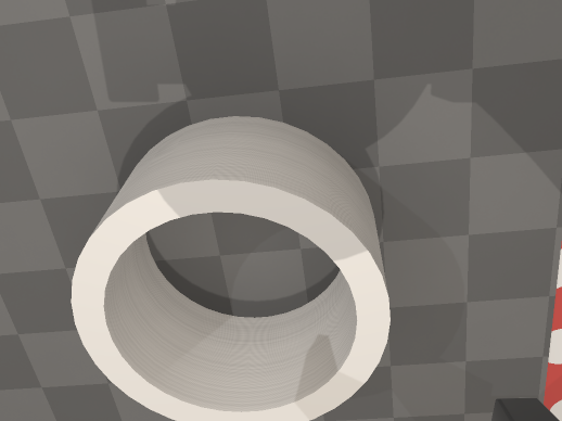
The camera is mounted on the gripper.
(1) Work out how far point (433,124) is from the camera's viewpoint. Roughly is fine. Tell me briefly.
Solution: The camera is 19 cm from point (433,124).
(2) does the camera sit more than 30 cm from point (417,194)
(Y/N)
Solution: N.
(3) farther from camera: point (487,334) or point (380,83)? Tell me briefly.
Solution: Point (487,334) is deeper.
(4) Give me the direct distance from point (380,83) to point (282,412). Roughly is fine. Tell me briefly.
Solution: It comes to 11 cm.
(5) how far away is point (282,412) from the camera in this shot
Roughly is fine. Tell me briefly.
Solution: Maybe 19 cm.
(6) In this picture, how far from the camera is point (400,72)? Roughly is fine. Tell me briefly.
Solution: Its depth is about 18 cm.
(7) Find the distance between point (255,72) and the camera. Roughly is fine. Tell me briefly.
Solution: I'd estimate 19 cm.
